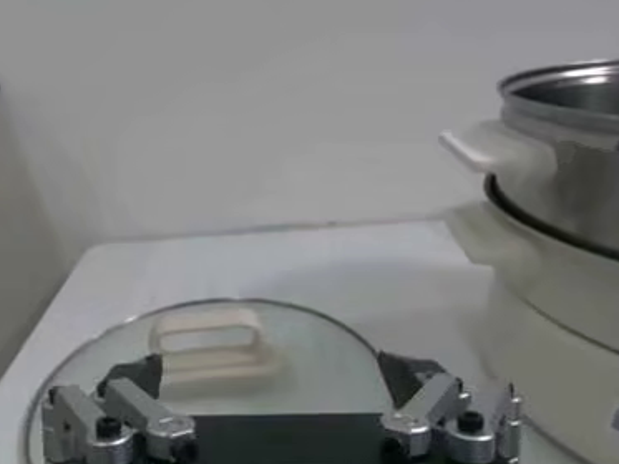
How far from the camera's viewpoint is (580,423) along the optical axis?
0.348 metres

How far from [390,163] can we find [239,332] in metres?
0.394

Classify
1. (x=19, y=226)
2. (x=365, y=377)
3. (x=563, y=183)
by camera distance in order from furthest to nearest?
(x=19, y=226) > (x=365, y=377) > (x=563, y=183)

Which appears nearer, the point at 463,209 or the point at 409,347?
the point at 463,209

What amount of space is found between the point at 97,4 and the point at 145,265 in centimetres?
32.0

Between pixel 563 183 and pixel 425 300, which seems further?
pixel 425 300

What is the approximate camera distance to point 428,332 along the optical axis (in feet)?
1.674

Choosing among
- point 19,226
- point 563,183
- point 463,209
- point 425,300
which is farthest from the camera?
point 19,226

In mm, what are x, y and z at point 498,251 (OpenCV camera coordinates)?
(116, 12, 354)

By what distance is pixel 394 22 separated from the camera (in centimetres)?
66.8

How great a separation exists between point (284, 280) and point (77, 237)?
321 millimetres

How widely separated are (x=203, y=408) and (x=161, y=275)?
0.819 feet

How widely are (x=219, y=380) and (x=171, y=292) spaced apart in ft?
0.566

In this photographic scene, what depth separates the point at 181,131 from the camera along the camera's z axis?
69.0cm

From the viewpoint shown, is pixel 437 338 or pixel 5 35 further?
pixel 5 35

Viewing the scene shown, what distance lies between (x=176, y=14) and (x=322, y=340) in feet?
1.385

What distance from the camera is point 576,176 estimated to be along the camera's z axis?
0.311 metres

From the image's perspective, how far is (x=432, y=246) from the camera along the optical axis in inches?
26.95

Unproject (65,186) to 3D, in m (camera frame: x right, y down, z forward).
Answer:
(-0.328, -0.061, 0.700)

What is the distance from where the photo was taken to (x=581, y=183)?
309mm

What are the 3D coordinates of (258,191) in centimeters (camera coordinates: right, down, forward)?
(-7.1, -5.4, 72.9)

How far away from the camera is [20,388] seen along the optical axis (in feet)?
1.421

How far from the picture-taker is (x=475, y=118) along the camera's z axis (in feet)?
2.367
